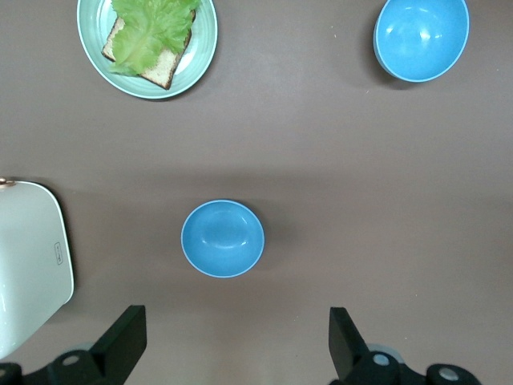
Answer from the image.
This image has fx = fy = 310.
The blue bowl located at (x=223, y=241): how far in front of the fingers, along the direction the hand points (centimetres)? A rough figure will do. Return JSON.
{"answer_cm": 38}
left shift needed to align gripper with the blue bowl located at (x=223, y=241)? Return JSON.
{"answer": true}
